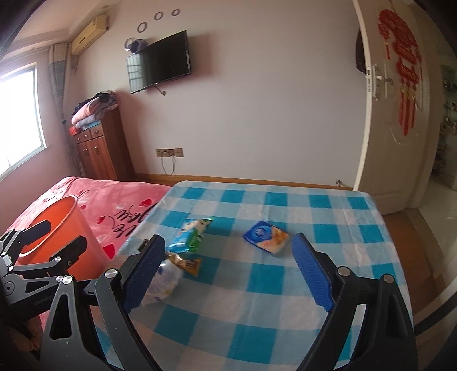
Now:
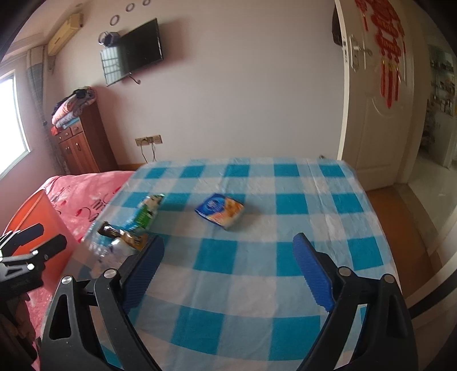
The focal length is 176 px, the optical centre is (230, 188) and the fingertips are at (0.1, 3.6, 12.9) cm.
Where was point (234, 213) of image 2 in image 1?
[281, 242]
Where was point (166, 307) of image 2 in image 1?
[221, 326]
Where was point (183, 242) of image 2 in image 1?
[234, 266]
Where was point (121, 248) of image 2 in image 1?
[172, 271]
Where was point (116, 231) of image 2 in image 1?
[163, 252]
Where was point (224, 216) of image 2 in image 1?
[273, 244]
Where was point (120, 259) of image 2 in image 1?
[171, 281]
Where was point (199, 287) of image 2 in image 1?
[253, 307]
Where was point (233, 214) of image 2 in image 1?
[280, 242]
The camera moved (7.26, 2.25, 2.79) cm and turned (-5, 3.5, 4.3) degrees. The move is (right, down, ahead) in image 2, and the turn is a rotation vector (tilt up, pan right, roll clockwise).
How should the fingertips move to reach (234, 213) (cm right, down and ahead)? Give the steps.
Same point in image 1: (281, 242)
Lens distortion: too large to triangulate
Depth by eye ≈ 28.2 cm
Right of the camera = (x - centre x) * depth / focal length = (234 - 230) * 28.2 / 176 = 0.6 cm
Down from the camera = (y - centre y) * depth / focal length = (213 - 188) * 28.2 / 176 = 4.0 cm
From the fingertips = (right, down, depth) - fingertips = (0.6, 4.0, 28.2) - (0.1, 3.6, 12.9) = (0.5, 0.4, 15.3) cm
If I closed now, would that point be between the fingertips? no
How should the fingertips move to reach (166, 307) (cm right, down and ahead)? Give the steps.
Same point in image 1: (221, 326)
Lens distortion: too large to triangulate
Depth by eye ≈ 17.8 cm
Right of the camera ≈ -8.3 cm
Down from the camera ≈ 15.4 cm
From the fingertips = (right, down, depth) - fingertips = (-8.3, 15.4, 17.8) - (0.1, 3.6, 12.9) = (-8.4, 11.8, 4.9) cm
If I closed now, would that point be between the fingertips? no
